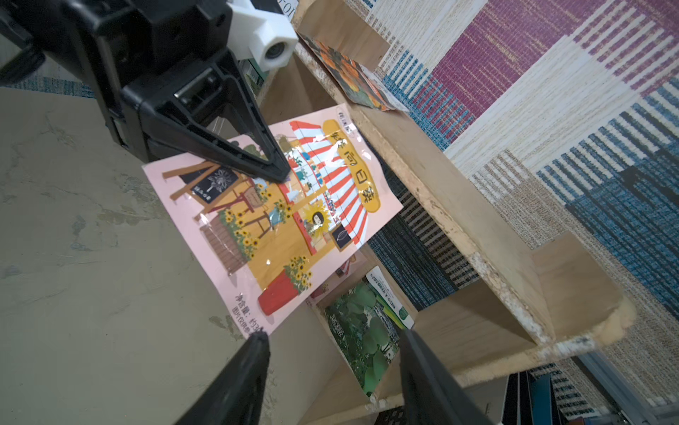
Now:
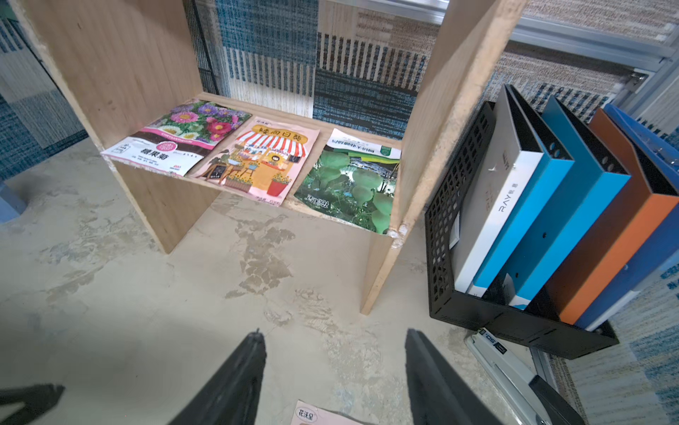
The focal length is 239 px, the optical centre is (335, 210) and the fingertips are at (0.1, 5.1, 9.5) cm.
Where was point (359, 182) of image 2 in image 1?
[372, 331]
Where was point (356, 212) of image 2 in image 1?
[357, 358]
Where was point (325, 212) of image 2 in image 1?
[337, 339]
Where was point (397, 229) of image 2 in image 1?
[378, 399]
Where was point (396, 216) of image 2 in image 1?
[383, 386]
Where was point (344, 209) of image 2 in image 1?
[351, 348]
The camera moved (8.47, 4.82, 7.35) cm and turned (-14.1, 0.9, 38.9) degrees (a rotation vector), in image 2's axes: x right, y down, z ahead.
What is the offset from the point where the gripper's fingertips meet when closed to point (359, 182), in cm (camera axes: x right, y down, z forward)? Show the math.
Match in image 1: (372, 331)
Lens distortion: small, but non-square pixels can throw off triangulation
Estimated depth: about 32.0 cm
Right of the camera: about 3.2 cm
Down from the camera: about -3.5 cm
Offset = (right, down, depth) - fingertips = (3.2, -3.5, 32.0) - (0.1, 5.1, 9.5) = (3.1, -8.6, 22.5) cm
Is that point where the fingertips would close? no
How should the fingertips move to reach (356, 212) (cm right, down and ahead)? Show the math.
Match in image 1: (357, 358)
Lens distortion: small, but non-square pixels can throw off triangulation
Estimated depth: about 28.6 cm
Right of the camera = (x - centre x) * depth / focal length = (356 - 335) * 28.6 / 239 = 2.5 cm
Down from the camera = (y - centre y) * depth / focal length = (212 - 210) * 28.6 / 239 = 0.2 cm
Offset = (right, down, depth) - fingertips = (2.5, 0.2, 28.6) - (0.1, 5.1, 9.5) = (2.4, -4.9, 19.1) cm
Is that point where the fingertips would close? no
